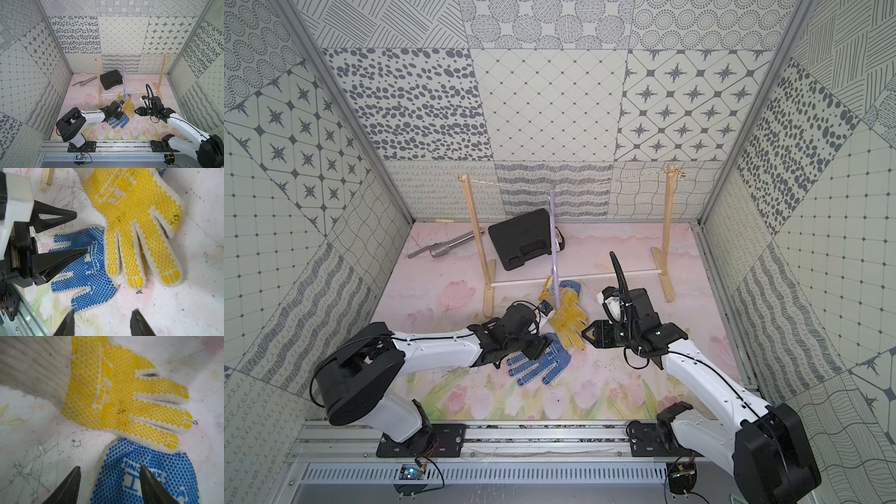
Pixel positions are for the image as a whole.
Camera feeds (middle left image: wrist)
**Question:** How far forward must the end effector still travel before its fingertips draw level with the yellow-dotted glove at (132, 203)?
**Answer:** 0.119m

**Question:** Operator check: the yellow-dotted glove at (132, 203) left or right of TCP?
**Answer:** right

